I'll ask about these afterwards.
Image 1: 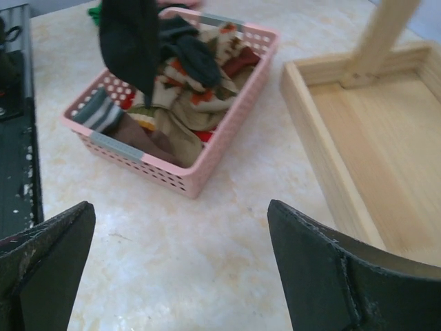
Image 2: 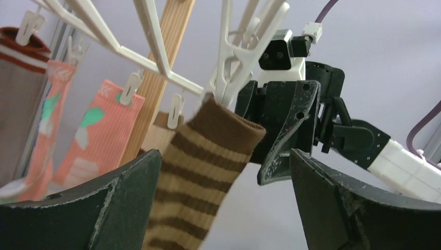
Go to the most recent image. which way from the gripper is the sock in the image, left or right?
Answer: Left
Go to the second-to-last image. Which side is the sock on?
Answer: Left
